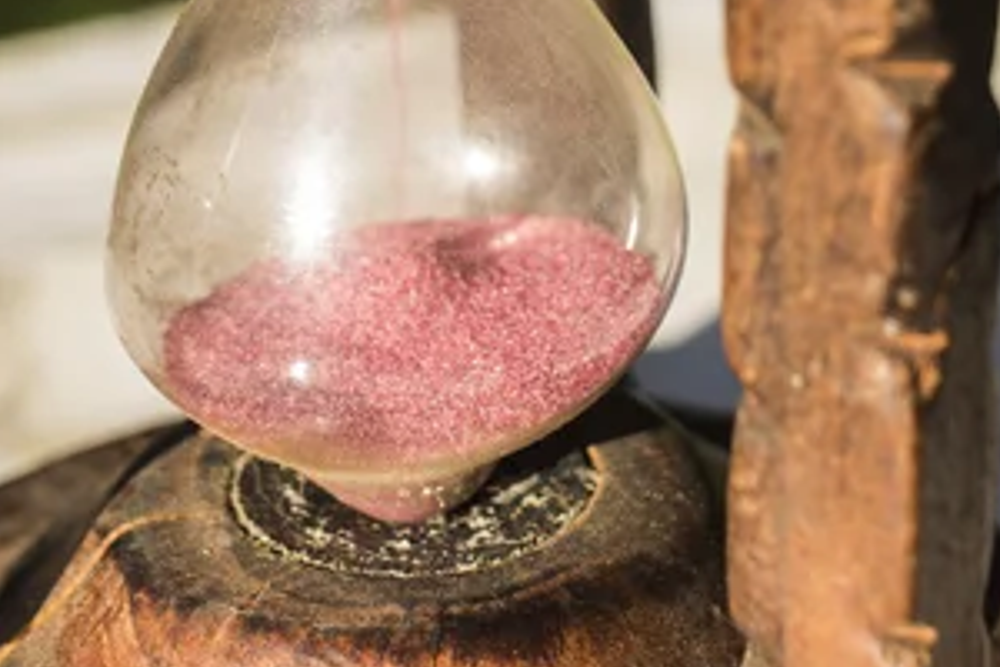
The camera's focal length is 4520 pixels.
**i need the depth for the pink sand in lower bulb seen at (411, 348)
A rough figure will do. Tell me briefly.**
Depth: 38 centimeters.

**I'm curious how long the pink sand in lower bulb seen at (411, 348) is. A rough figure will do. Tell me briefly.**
Roughly 4 centimeters at its longest.

